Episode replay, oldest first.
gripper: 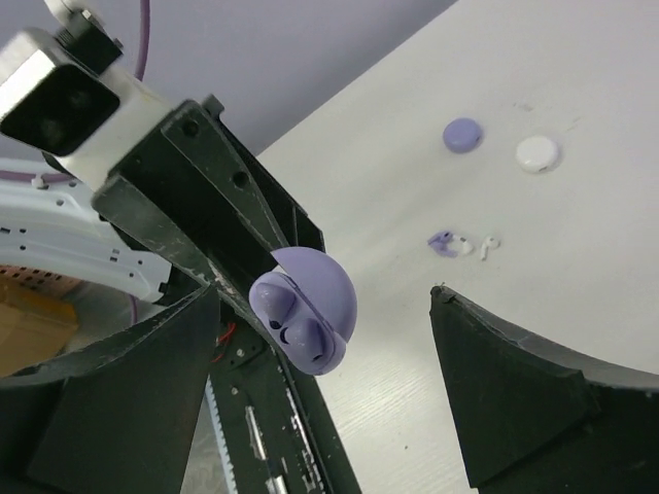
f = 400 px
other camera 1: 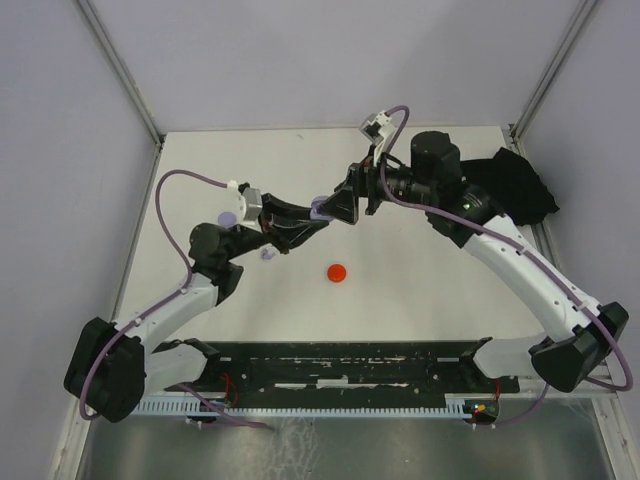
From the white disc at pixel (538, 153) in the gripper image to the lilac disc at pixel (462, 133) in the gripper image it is 10.2cm.
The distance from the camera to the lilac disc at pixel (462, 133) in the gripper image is 54.8cm.
